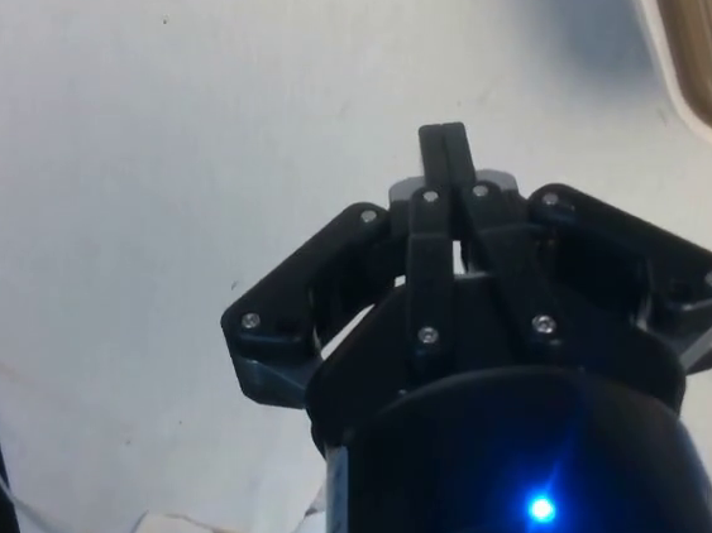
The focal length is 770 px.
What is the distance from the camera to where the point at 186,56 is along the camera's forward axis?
54.0 cm

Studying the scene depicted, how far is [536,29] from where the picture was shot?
0.530 m

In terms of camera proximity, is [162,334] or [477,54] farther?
[162,334]

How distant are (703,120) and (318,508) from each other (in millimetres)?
551

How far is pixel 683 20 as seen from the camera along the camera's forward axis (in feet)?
1.263

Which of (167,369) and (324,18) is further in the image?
(167,369)

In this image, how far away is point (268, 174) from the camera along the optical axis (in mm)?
591

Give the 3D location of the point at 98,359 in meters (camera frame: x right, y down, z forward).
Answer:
(-0.233, 0.084, 0.694)

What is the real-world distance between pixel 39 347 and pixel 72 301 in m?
0.065

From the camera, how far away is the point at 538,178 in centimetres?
59.2

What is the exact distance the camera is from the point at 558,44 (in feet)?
1.758

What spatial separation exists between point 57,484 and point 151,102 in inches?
17.24

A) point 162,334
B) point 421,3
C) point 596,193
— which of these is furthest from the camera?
point 162,334

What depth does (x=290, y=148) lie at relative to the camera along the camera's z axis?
579 mm

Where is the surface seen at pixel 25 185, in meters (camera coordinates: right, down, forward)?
(-0.256, -0.063, 0.598)

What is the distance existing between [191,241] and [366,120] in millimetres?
176

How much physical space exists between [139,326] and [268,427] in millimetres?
161

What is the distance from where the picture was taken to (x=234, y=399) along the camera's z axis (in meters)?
0.720

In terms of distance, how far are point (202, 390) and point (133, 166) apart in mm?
233

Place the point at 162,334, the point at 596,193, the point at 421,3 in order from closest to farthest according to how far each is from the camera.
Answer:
the point at 421,3, the point at 596,193, the point at 162,334

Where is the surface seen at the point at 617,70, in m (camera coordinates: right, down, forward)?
(0.183, -0.138, 0.546)

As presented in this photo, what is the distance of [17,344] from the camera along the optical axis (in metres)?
0.686

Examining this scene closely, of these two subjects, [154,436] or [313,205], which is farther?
[154,436]
